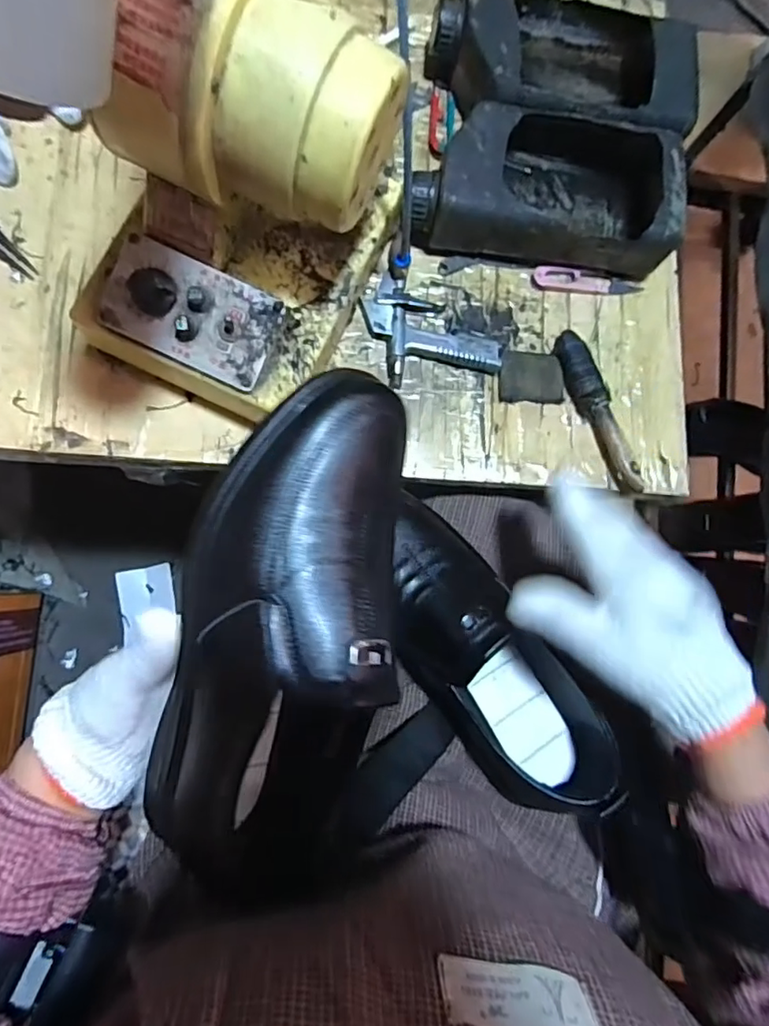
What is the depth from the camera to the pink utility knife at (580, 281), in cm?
49.2
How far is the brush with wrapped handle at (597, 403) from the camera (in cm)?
46.9
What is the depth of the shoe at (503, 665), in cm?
39.8
